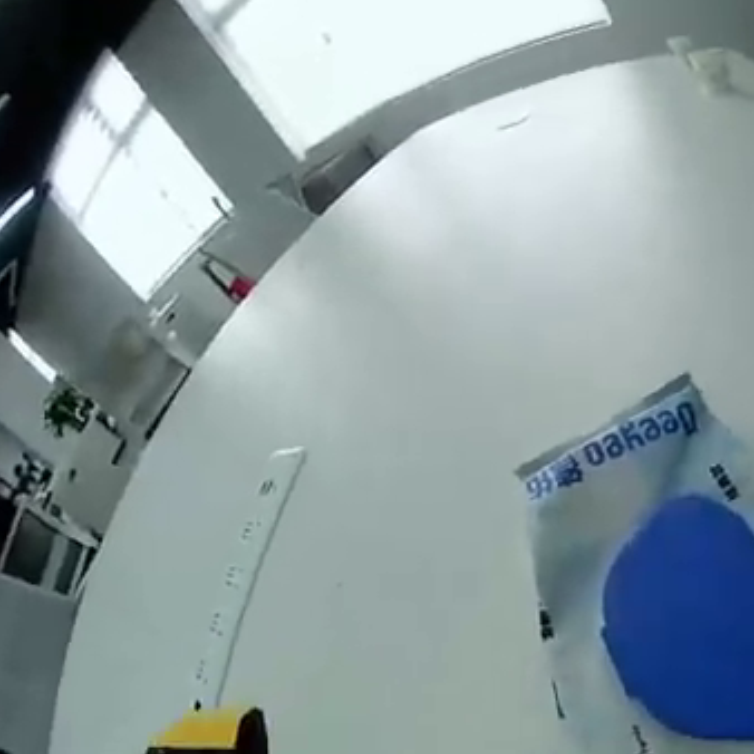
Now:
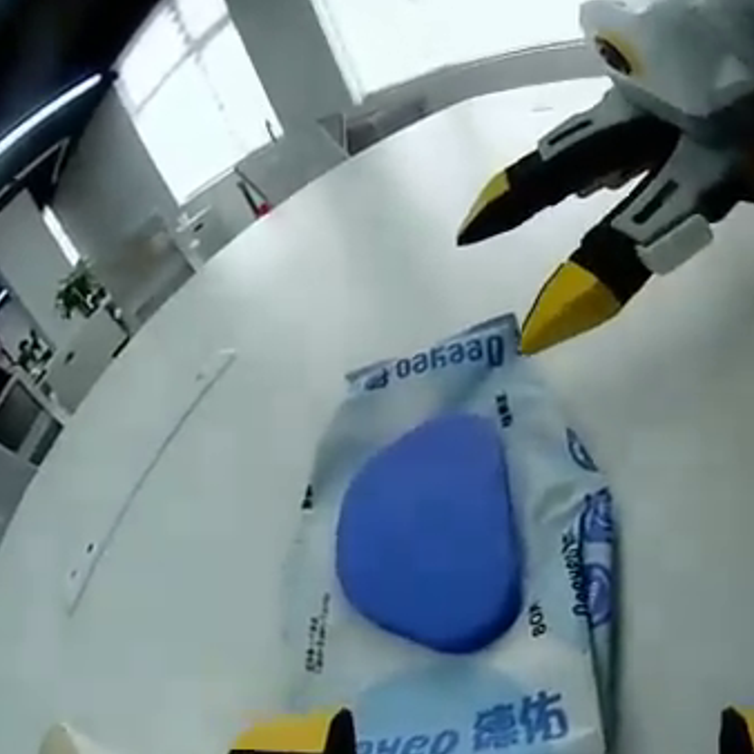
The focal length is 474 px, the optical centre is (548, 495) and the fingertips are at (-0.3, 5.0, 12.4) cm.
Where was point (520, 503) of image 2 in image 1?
out of view
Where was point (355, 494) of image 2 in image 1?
[614, 609]
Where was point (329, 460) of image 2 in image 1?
[558, 576]
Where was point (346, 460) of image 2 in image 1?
[580, 573]
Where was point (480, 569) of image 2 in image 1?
out of view
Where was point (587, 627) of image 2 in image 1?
out of view
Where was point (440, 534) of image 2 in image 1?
[733, 630]
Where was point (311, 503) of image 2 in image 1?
[551, 630]
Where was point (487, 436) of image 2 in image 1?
[724, 513]
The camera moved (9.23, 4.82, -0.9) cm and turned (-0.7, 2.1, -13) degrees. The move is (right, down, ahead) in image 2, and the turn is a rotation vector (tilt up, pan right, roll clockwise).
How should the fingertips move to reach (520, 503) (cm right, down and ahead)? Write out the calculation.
In image 1: out of view, so can't triangulate
Depth ≈ 18.6 cm
Right of the camera = (x - centre x) * depth / focal length = (520 - 548) * 18.6 / 474 = -1.1 cm
Down from the camera = (y - centre y) * depth / focal length = (503 - 495) * 18.6 / 474 = 0.3 cm
Offset = (right, down, depth) - fingertips = (-1.1, 0.3, 18.6) - (-0.3, 5.0, 12.4) = (-0.8, -4.7, 6.2) cm
Would the fingertips close on that exact spot? no
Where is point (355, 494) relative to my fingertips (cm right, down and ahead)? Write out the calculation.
In image 1: (614, 609)
Lens distortion: small
Without the rotation = (614, 609) rotated by (0.7, -2.1, 13) degrees = (570, 612)
Shift in x = 570 - 355 = 215 px
Pixels from centre = 570 - 548 = 22 px
Depth = (focal length * move right - pixels from centre * move ahead) / shift = (474 * 9.23 - 22 * (-0.9)) / 215 = (4375.02 - (-19.8)) / 215 = 4394.82 / 215 = 20.4 cm
Right of the camera ≈ -8.9 cm
Down from the camera ≈ 0.0 cm
Offset = (right, down, depth) - fingertips = (-8.9, 0.0, 20.4) - (-0.3, 5.0, 12.4) = (-8.6, -5.0, 8.0) cm
Would the fingertips close on that exact spot? no
